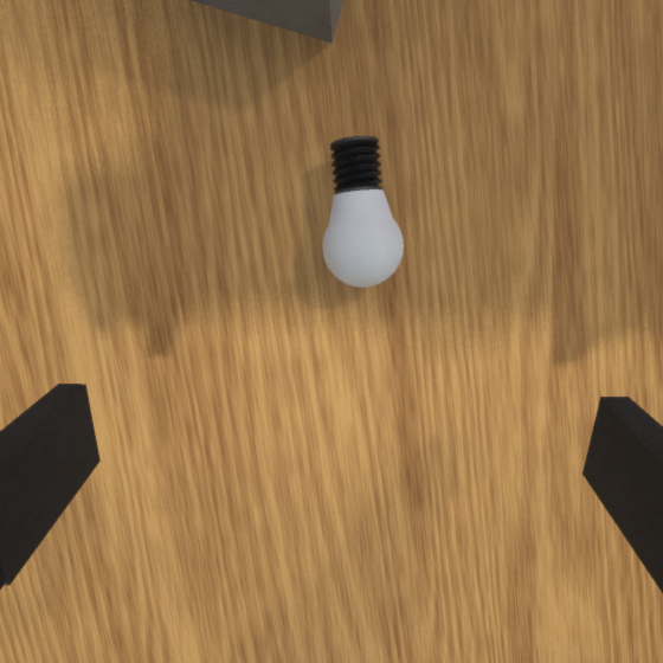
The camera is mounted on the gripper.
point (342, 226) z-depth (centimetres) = 11.8
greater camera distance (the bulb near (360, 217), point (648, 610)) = point (648, 610)
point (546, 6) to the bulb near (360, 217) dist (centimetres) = 7.1
